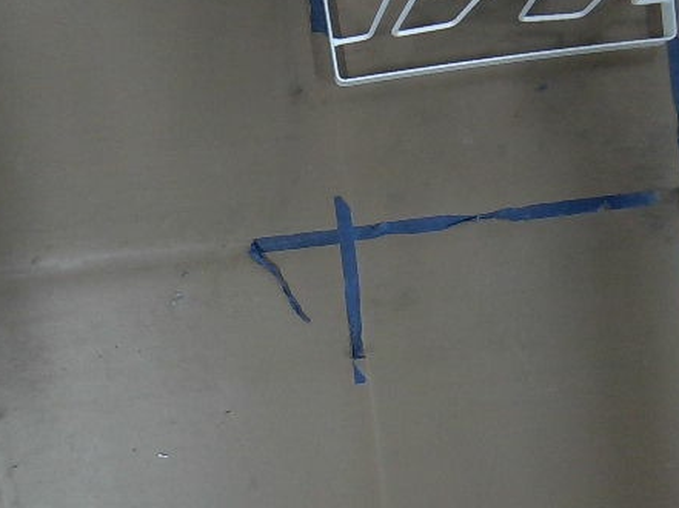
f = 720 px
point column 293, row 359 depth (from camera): 48.4 cm.
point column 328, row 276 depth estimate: 48.4 cm.
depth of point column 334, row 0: 48.1 cm.
